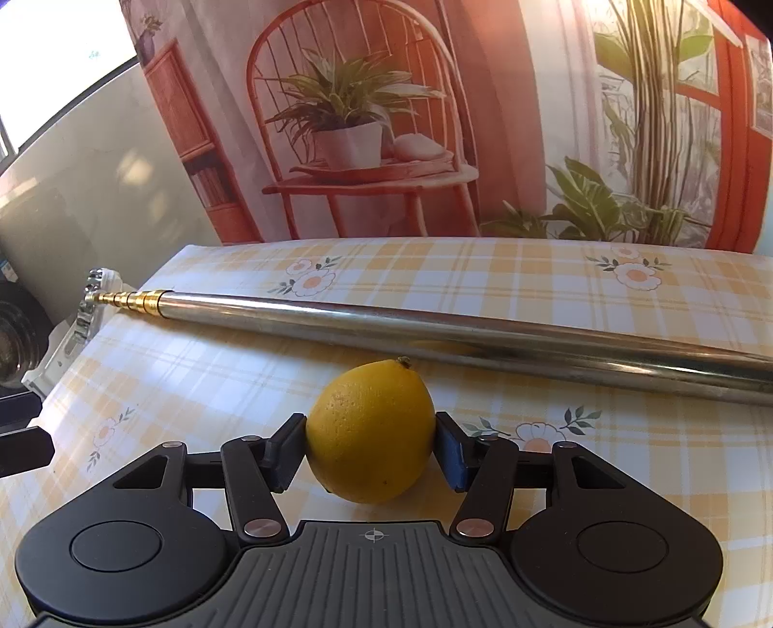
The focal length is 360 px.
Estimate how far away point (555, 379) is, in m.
0.174
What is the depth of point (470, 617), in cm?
3.7
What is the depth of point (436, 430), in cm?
12.7
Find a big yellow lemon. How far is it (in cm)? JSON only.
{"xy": [371, 423], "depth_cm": 11.8}
